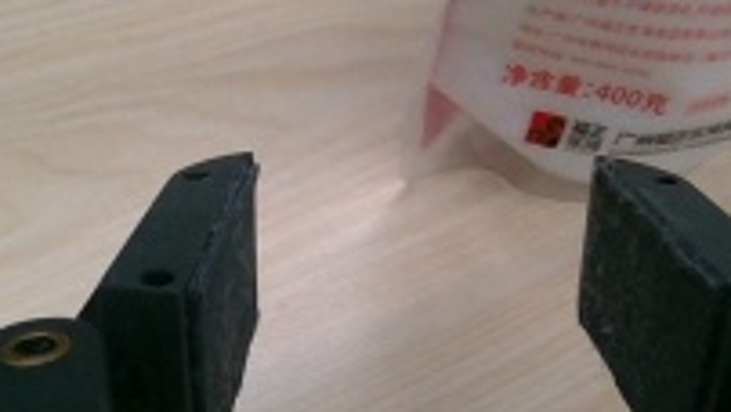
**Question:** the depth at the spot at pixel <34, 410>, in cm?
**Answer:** Roughly 6 centimetres from the viewpoint.

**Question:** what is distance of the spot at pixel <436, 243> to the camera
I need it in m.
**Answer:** 0.19 metres from the camera.

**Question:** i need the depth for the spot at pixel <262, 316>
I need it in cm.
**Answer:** Approximately 17 centimetres.

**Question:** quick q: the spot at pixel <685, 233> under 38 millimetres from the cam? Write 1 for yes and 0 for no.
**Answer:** 0

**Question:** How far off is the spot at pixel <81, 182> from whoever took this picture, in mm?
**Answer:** That's 190 millimetres.

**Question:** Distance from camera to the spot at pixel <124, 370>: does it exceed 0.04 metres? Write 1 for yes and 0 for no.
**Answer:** 1

